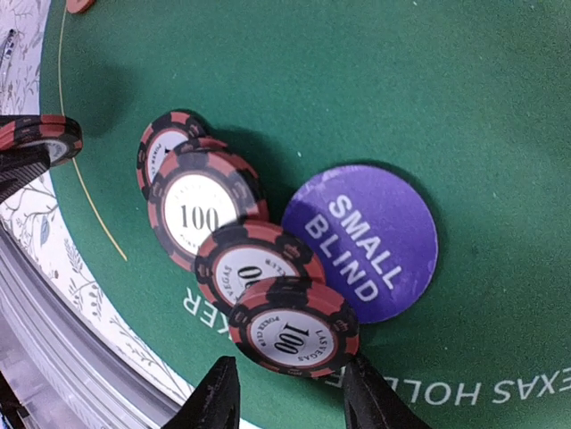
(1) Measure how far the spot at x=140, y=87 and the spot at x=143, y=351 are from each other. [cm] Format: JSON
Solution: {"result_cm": 13.3}
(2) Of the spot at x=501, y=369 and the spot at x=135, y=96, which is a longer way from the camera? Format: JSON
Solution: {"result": "spot at x=135, y=96"}
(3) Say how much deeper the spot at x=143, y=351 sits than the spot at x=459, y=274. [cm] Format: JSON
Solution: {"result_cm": 6.5}
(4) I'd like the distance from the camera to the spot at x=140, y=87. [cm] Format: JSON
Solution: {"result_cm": 11.2}
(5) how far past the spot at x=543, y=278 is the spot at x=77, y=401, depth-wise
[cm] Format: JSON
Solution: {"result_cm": 14.8}
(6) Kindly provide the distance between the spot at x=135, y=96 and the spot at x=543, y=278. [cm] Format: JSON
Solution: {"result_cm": 16.4}
